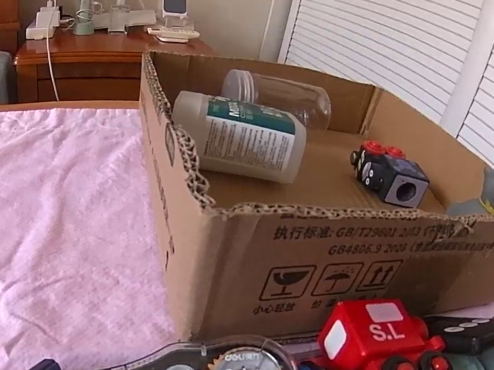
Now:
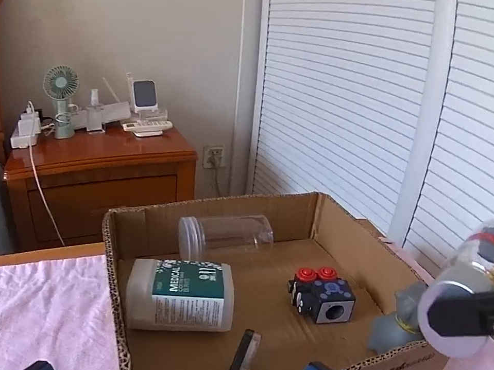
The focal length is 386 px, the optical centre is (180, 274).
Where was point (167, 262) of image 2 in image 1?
[220, 98]
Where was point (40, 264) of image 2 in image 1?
[53, 111]
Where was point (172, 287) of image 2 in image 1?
[231, 112]
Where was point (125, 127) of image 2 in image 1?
[150, 30]
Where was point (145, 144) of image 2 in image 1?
[168, 48]
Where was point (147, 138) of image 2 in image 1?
[171, 43]
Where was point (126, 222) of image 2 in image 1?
[167, 65]
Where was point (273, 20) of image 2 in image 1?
out of view
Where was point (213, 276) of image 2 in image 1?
[278, 115]
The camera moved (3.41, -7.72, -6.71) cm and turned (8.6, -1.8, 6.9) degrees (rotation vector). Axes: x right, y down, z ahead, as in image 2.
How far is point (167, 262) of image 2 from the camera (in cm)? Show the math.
Match in image 1: (220, 98)
Lens distortion: too large to triangulate
Depth by eye ~ 32.8 cm
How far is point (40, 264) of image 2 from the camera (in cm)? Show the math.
Match in image 1: (53, 111)
Lens distortion: too large to triangulate
Depth by eye ~ 41.4 cm
